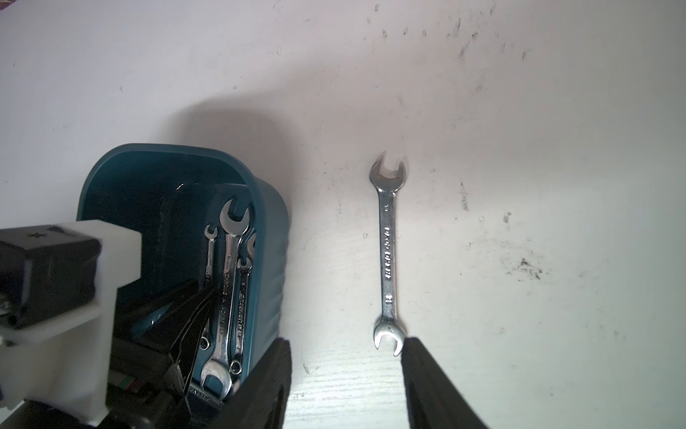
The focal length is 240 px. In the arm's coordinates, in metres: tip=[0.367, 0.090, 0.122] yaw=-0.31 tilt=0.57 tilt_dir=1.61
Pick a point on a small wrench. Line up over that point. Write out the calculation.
Small wrench: pixel (210, 233)
Spot straight below the gripper: (371, 287)
Gap right in the image ≈ -0.156 m
Gap up in the image ≈ 0.041 m
Image right, in the arm's axes = (cos(yaw), sin(yaw)) = (cos(-0.31), sin(-0.31)) = (0.952, -0.305)
Image up, in the arm's axes = (-sin(yaw), cos(yaw)) = (0.305, 0.952)
Move = gap right · image right + gap up · image up = -0.156 · (0.952, -0.305) + 0.041 · (0.305, 0.952) = (-0.136, 0.087) m
Target = tip + move = (0.367, 0.090) + (-0.136, 0.087) = (0.231, 0.177) m
Length of the move = √((-0.136)² + 0.087²) = 0.161 m
Lined up already (within 0.02 m)? 0.161 ≥ 0.02, so no
